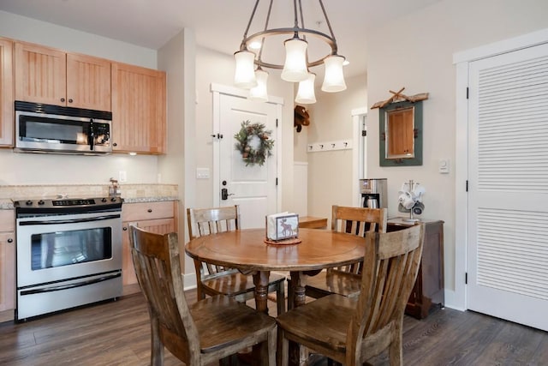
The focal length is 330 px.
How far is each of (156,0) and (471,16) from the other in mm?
2645

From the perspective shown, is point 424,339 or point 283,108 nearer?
point 424,339

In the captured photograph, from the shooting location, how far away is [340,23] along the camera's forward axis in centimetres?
324

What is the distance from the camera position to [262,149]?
4305 mm

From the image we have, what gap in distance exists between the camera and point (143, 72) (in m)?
3.58

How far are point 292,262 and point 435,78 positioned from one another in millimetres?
2378

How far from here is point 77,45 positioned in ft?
11.2

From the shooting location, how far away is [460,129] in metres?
2.72

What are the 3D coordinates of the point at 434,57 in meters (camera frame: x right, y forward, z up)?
(1.42, 2.89, 1.11)

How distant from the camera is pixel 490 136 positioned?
259 centimetres

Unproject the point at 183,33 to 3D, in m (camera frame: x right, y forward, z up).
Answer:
(-0.94, 3.38, 1.54)

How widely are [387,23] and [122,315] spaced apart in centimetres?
362

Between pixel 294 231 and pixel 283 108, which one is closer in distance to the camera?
pixel 294 231

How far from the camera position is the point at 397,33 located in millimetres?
3162

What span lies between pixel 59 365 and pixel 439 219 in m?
3.00

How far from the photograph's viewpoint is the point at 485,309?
2.62 meters

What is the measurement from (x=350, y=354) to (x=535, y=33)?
261 cm

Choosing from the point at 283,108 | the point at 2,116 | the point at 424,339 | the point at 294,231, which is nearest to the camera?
the point at 294,231

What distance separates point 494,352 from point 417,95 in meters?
2.07

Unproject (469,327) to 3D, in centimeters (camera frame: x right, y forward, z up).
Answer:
(145, 241, -107)

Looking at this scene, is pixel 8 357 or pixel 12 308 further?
pixel 12 308

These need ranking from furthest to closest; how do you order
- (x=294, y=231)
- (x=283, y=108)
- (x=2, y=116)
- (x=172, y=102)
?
(x=283, y=108) → (x=172, y=102) → (x=2, y=116) → (x=294, y=231)

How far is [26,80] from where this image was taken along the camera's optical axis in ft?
9.58
